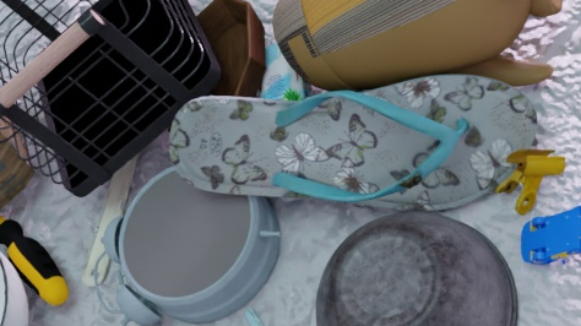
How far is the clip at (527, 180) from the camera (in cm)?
78.5
